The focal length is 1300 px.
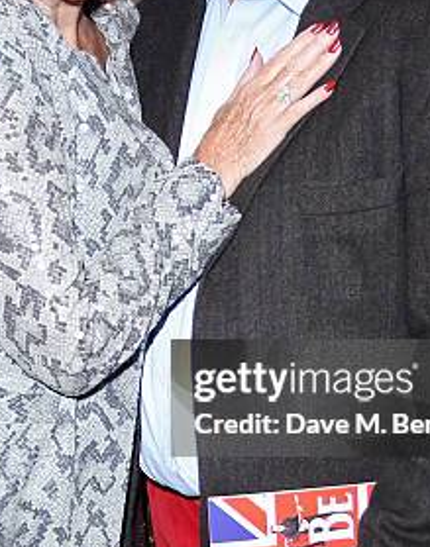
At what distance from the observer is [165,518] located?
59.0 inches

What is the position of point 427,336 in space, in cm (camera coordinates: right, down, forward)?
(20, 6, 121)

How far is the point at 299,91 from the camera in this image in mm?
1214

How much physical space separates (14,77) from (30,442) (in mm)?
342

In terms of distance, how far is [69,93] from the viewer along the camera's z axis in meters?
1.21

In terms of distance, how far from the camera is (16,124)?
1.10 metres

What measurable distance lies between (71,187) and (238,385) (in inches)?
10.1

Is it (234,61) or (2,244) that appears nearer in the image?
(2,244)

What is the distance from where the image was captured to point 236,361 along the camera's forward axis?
4.16 feet

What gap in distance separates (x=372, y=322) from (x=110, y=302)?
26 centimetres

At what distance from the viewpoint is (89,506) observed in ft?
4.15

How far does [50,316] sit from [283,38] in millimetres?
421

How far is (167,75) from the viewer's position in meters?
1.45

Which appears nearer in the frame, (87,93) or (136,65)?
(87,93)

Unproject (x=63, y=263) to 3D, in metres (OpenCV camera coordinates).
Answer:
(-0.13, -0.01, 1.11)

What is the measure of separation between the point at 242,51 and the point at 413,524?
522 millimetres

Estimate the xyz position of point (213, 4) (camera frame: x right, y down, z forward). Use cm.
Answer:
(0, -31, 147)

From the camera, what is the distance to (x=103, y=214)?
121 centimetres

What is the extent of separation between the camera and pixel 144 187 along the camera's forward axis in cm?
126

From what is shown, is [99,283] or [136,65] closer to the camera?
[99,283]

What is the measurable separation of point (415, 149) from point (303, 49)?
5.9 inches
